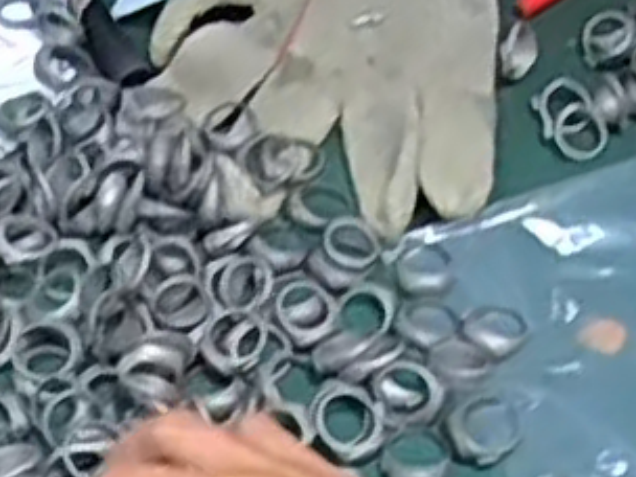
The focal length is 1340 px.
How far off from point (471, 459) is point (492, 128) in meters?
0.143

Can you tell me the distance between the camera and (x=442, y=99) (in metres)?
0.516

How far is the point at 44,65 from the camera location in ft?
1.832

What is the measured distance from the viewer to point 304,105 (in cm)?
53.5

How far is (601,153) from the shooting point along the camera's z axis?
1.721 feet

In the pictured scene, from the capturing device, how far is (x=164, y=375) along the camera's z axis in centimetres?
45.2

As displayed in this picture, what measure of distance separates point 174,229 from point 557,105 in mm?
160

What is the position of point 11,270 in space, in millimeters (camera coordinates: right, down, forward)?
(-114, 12, 493)

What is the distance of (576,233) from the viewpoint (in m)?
0.496

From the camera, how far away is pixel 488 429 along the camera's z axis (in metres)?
0.443

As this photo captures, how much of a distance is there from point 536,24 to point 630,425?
193 mm

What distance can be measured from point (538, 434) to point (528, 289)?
0.064 metres

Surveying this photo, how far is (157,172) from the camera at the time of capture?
1.642ft

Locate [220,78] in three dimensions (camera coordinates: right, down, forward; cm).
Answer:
(-3.9, -6.4, 53.4)

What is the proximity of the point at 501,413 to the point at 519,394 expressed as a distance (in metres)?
0.010

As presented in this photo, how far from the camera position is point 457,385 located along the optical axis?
1.482ft

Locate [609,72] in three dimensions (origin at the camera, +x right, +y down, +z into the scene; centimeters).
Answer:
(11.6, -6.6, 53.9)

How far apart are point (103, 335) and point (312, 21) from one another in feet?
0.565
